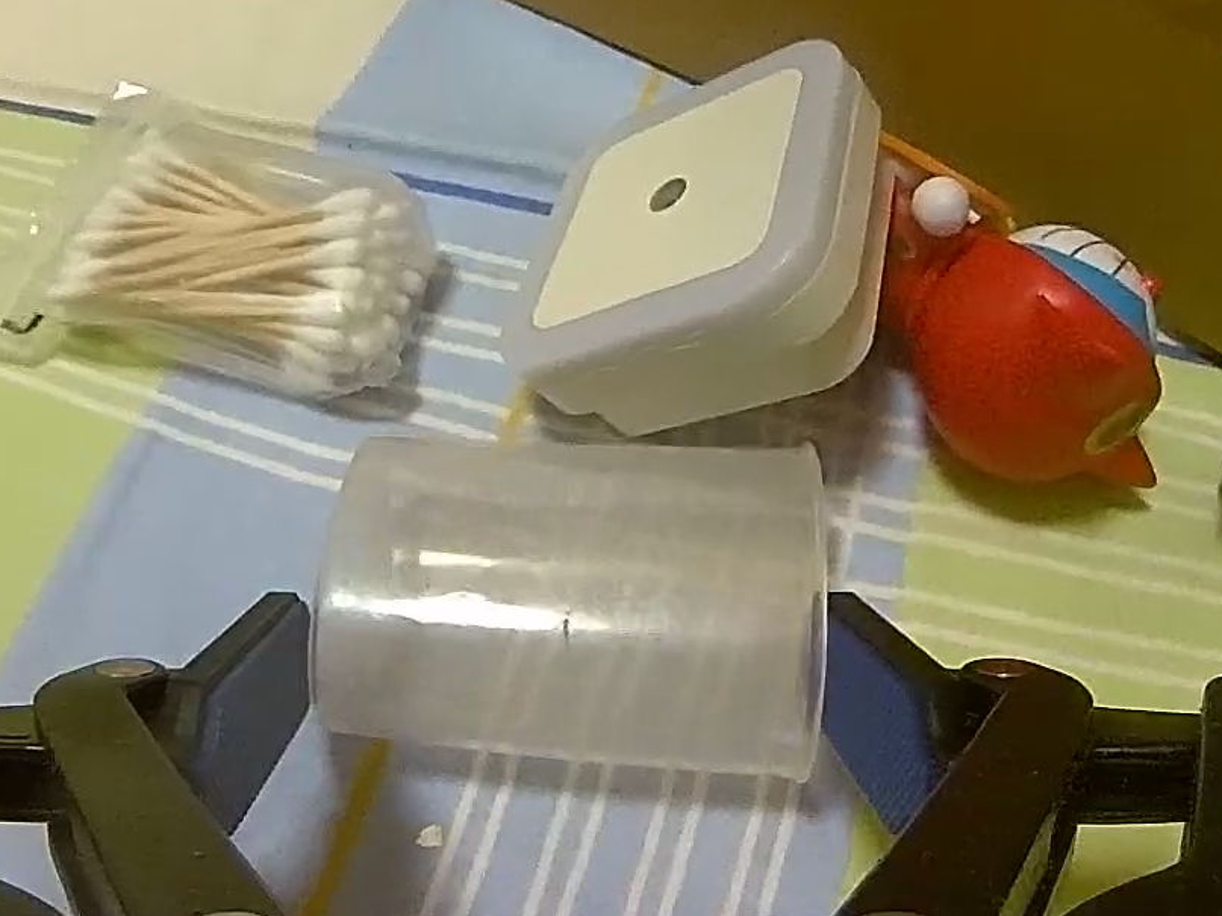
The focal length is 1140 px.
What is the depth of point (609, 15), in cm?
26.2
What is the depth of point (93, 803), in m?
0.07
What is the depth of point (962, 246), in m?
0.18
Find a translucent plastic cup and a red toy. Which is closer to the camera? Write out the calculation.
Translucent plastic cup: at (626, 604), depth ≈ 13.5 cm
Red toy: at (1030, 330), depth ≈ 17.1 cm
Depths: 13.5 < 17.1
Closer to the camera: translucent plastic cup
